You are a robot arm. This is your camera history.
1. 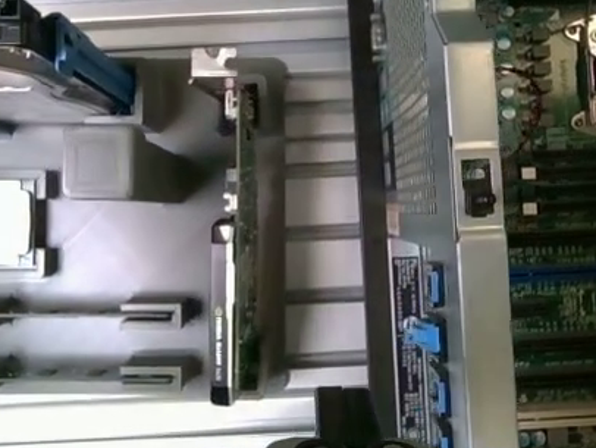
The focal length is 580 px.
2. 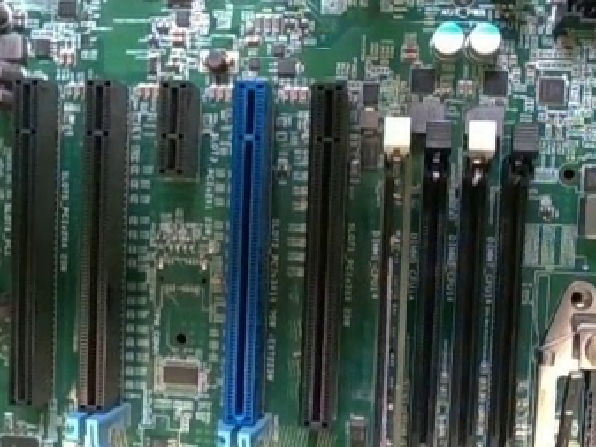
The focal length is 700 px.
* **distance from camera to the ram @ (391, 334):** 18.6 cm
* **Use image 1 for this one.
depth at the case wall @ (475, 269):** 19.5 cm
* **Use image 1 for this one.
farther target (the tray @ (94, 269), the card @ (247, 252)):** The tray
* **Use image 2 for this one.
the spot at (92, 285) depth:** 19.5 cm
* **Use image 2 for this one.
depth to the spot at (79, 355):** 19.9 cm
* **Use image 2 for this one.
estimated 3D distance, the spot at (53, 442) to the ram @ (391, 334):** 10.3 cm
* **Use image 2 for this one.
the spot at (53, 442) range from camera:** 20.3 cm
